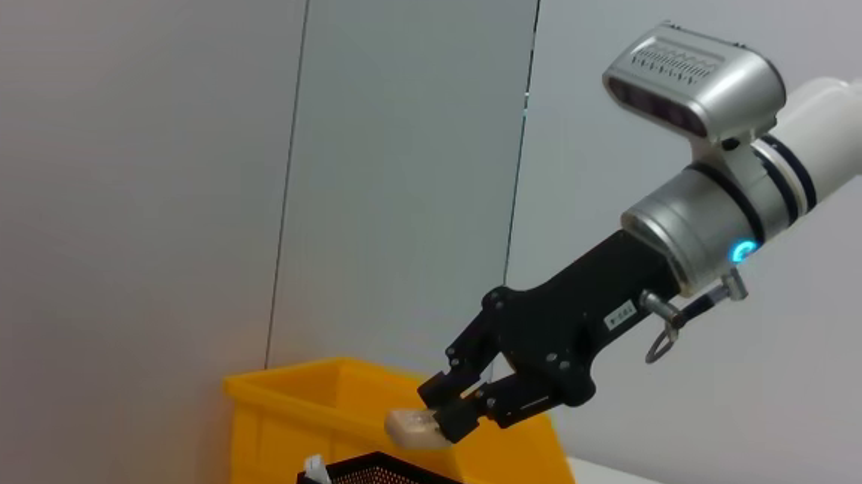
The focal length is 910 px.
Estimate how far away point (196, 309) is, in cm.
61.1
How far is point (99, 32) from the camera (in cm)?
51.8
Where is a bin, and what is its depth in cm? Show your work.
Position in the image: (299, 413)
Opposite edges: (230, 453), (562, 453)
Apparent size = 562 - 230 = 332 px
True size: about 22.8 cm
Depth = focal length * true size / apparent size = 910 * 22.8 / 332 = 62.5 cm
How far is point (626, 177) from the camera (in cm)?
95.9
